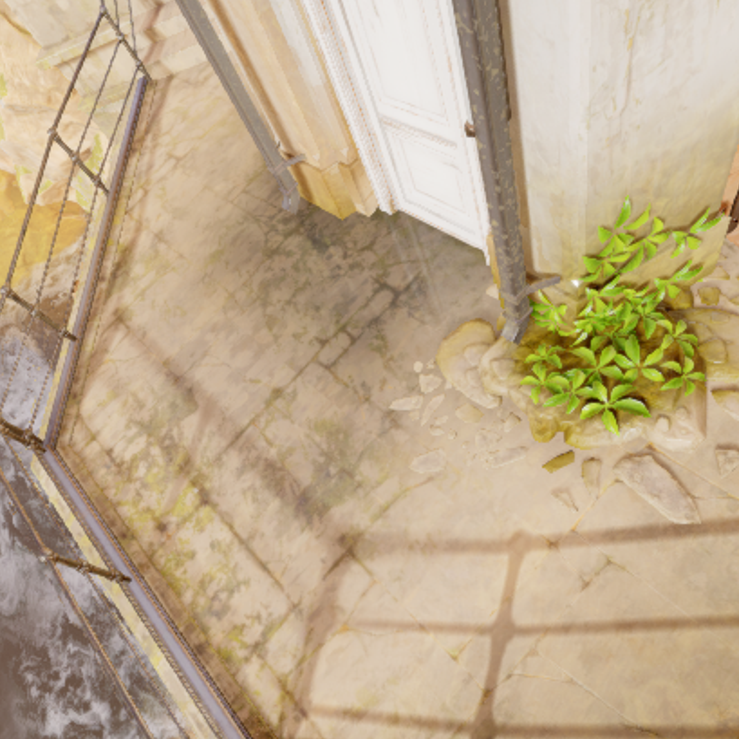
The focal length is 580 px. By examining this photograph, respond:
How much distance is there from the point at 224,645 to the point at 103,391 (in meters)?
3.08

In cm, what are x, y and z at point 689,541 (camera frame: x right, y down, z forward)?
(198, 109, 363)

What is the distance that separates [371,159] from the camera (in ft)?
17.5

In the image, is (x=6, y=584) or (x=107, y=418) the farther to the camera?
(x=6, y=584)

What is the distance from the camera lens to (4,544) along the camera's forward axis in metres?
16.8

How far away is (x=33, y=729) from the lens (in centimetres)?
1343

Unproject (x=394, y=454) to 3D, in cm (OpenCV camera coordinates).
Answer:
(19, 69, 453)

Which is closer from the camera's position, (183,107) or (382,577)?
(382,577)

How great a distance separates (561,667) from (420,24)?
4.06 m

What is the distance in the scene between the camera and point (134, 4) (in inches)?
345

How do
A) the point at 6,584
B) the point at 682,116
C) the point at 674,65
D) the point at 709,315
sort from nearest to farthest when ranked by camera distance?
the point at 674,65 → the point at 682,116 → the point at 709,315 → the point at 6,584

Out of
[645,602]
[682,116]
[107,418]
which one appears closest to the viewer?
[682,116]

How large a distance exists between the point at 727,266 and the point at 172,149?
639 cm

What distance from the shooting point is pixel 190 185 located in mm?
7179

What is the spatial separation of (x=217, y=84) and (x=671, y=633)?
8.05m

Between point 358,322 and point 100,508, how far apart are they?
294 centimetres

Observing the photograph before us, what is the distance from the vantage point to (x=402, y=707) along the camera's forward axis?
3575 millimetres

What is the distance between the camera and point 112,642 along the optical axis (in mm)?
14027

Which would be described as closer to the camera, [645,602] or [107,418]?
[645,602]

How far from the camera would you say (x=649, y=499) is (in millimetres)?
3805

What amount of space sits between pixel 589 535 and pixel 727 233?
8.24 ft

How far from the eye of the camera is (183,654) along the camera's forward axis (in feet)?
13.3

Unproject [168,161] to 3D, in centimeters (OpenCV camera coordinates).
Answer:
(-257, -259, 758)
